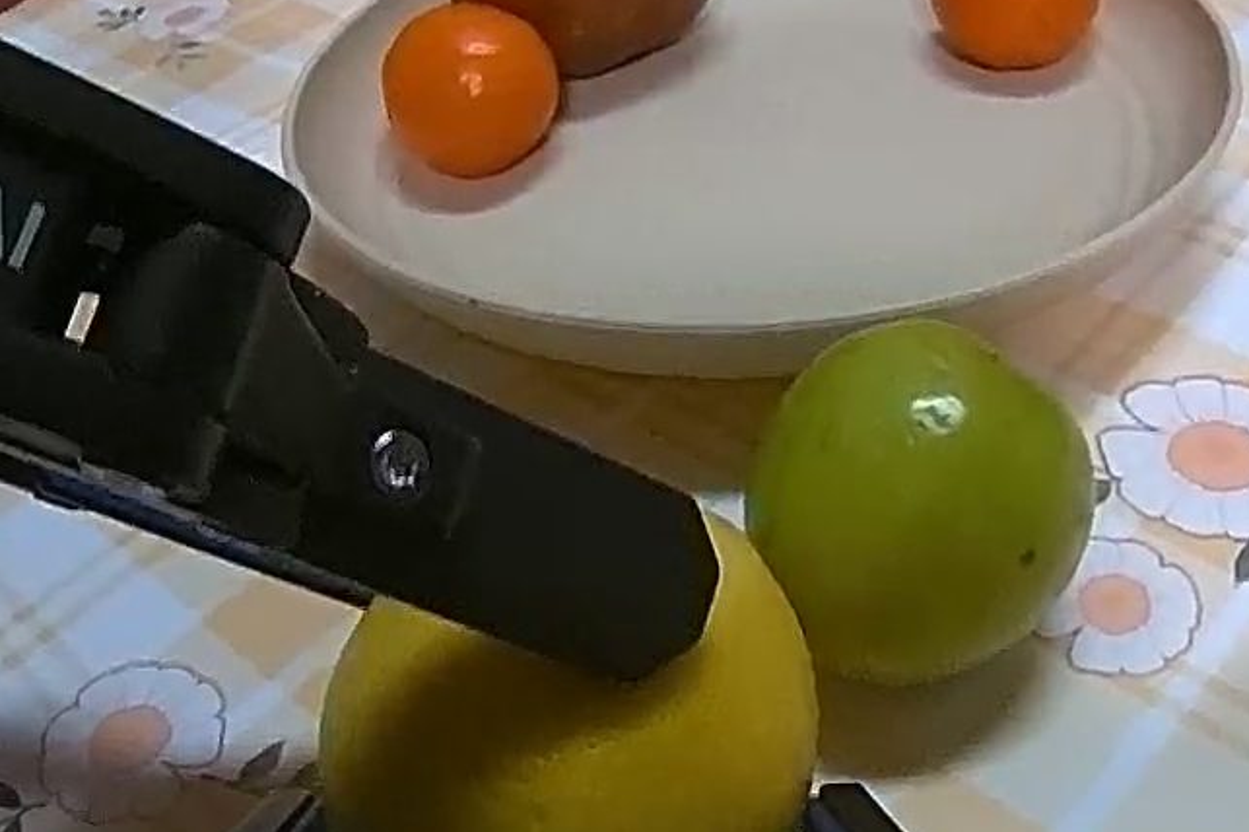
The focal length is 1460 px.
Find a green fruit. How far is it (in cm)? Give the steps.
Location: (923, 488)
Opposite edges: (841, 342), (1003, 650)
Apparent span = √((1003 − 841)² + (650 − 342)²) = 348 px
Physical span ≈ 4.5 cm
Distance = focal length × physical span ÷ apparent span = 1460 × 4.5 ÷ 348 = 18.9 cm
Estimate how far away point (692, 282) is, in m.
0.27
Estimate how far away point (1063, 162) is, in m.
0.28
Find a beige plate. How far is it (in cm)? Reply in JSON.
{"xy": [805, 172], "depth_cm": 29.3}
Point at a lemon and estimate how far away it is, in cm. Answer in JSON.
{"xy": [544, 831], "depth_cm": 13.7}
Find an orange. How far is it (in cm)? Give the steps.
Location: (469, 84)
Opposite edges: (381, 91), (558, 91)
Apparent span = 558 − 381 = 177 px
Physical span ≈ 3.7 cm
Distance = focal length × physical span ÷ apparent span = 1460 × 3.7 ÷ 177 = 30.5 cm
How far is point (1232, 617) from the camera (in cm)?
19.9
